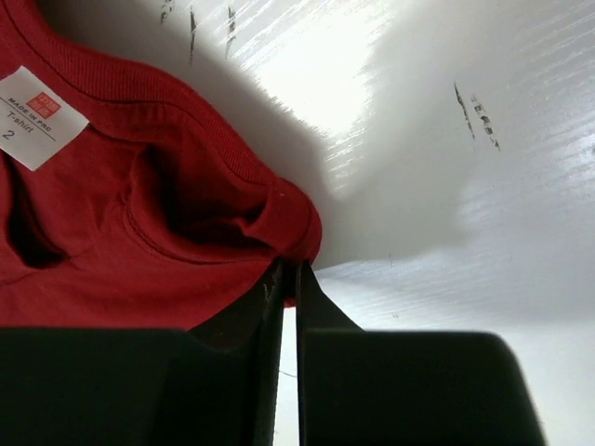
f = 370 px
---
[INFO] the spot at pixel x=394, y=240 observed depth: 5.2in.
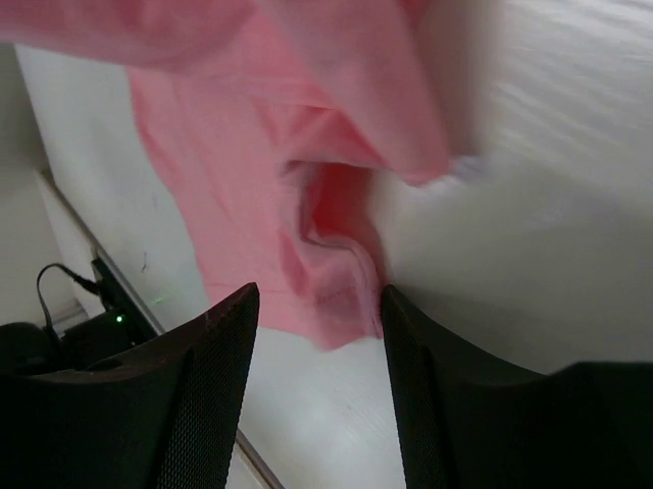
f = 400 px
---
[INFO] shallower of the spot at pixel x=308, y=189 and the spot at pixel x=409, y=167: The spot at pixel x=409, y=167.
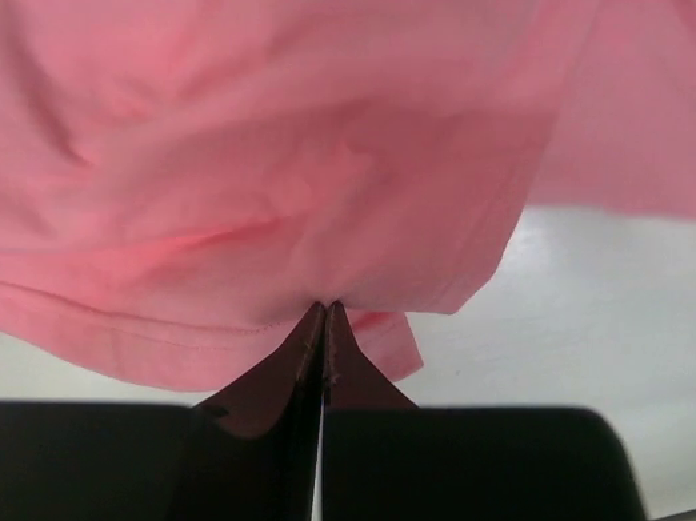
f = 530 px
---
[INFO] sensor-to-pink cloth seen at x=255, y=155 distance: 8.7in.
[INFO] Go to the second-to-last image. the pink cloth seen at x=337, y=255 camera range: 5.8in.
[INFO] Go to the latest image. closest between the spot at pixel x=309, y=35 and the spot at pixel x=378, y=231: The spot at pixel x=309, y=35.
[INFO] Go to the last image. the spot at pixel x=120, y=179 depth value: 8.5in.
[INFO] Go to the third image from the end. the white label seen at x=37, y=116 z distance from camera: 5.2in.
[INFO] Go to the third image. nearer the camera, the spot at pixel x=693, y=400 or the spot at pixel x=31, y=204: The spot at pixel x=31, y=204.
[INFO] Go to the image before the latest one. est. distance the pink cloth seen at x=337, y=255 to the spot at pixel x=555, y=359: 3.0in.
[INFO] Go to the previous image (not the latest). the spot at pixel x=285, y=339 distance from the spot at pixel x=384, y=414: 2.7in.
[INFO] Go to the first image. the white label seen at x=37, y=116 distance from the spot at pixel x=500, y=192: 6.4in.
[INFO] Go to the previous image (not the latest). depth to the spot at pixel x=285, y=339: 8.7in.
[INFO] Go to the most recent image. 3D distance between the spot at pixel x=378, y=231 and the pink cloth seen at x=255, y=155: 2.5in.
